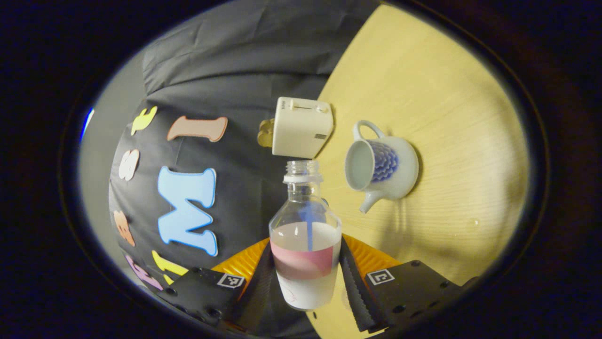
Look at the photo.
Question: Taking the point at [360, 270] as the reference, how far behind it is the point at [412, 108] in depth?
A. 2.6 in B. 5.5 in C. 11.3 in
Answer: A. 2.6 in

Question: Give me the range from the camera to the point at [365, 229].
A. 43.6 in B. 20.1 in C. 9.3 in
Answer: C. 9.3 in

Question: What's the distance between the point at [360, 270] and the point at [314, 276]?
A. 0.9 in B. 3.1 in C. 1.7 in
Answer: C. 1.7 in

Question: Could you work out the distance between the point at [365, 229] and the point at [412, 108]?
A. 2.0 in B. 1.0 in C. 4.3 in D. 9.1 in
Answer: D. 9.1 in

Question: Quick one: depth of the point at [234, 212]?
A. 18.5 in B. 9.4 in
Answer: A. 18.5 in

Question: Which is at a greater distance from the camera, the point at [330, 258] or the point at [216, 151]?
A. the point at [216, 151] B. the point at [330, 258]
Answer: A. the point at [216, 151]

